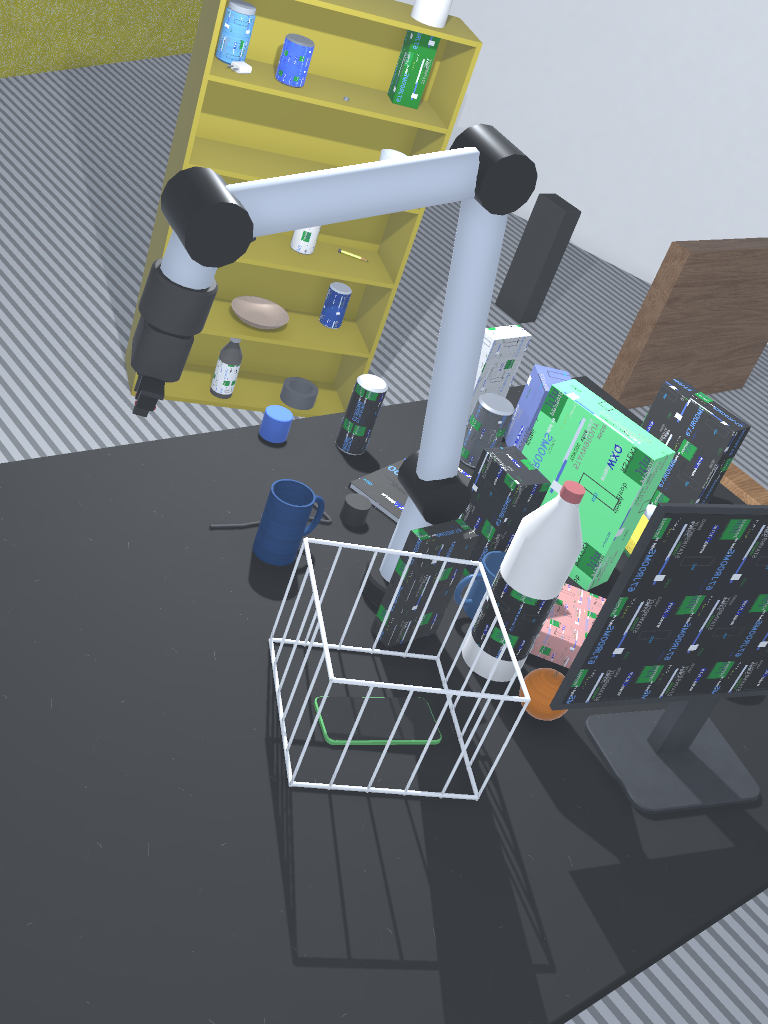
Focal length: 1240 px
I need to know which is nearer the camera, the can at 486,426 or the spot at 524,211.

the can at 486,426

I need to know which is nearer the camera, the spot at 681,457 or the spot at 117,77.

the spot at 681,457

I need to know which is nearer the camera, the spot at 315,197 or the box at 501,499.

the spot at 315,197

I need to know which is nearer the camera, the spot at 490,662 or the cylinder at 276,424.

the spot at 490,662

What depth does the camera see the spot at 729,766 at?

approximately 1.73 m

How far off is the box at 501,499 from the can at 486,426?

approximately 0.33 m

distance from camera to the spot at 433,471?

approximately 1.67 m

What's the length of the vector from the cylinder at 276,424 to the spot at 490,662?

approximately 0.57 m

